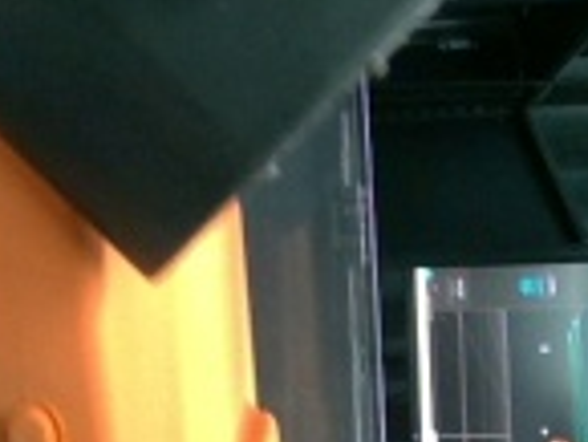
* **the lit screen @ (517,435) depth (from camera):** 163.3 cm
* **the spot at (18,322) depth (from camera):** 5.8 cm
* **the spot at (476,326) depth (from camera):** 164.0 cm
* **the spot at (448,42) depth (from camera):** 180.1 cm
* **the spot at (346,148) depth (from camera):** 33.4 cm
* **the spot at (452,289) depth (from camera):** 164.2 cm
